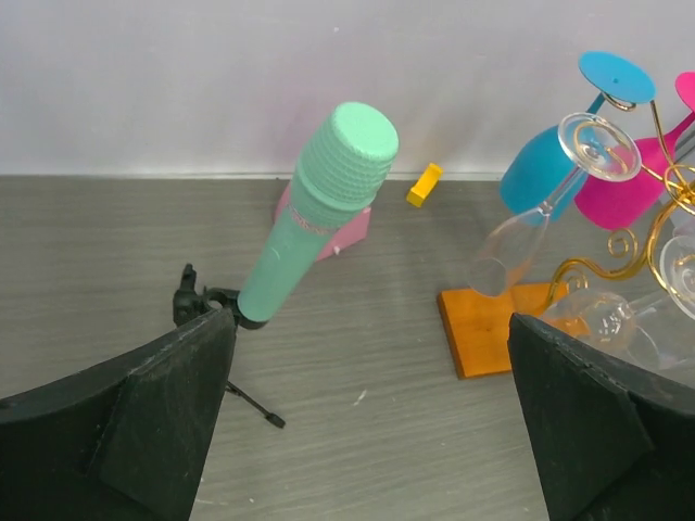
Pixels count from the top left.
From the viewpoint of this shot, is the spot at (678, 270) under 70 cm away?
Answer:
yes
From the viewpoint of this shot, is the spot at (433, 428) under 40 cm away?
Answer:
no
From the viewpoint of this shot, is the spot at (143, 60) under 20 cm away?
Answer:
no
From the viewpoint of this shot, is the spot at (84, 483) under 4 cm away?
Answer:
no
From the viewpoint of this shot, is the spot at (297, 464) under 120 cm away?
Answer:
yes
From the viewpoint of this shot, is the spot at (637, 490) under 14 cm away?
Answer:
yes
